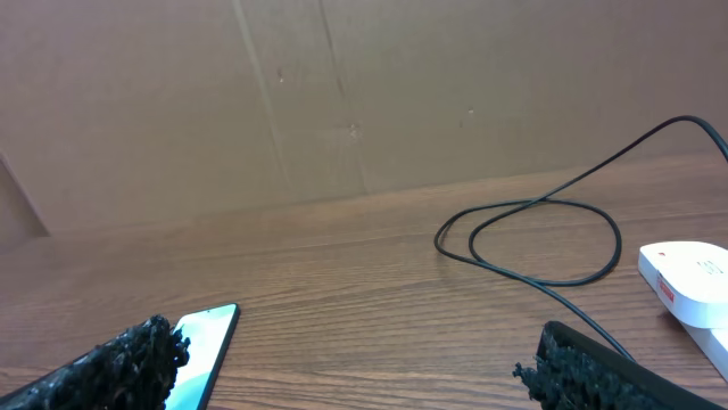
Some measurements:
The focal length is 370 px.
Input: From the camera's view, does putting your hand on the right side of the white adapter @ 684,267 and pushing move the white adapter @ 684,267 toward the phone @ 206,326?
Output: Yes.
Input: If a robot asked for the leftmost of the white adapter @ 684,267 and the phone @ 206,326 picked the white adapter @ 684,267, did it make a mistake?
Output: Yes.
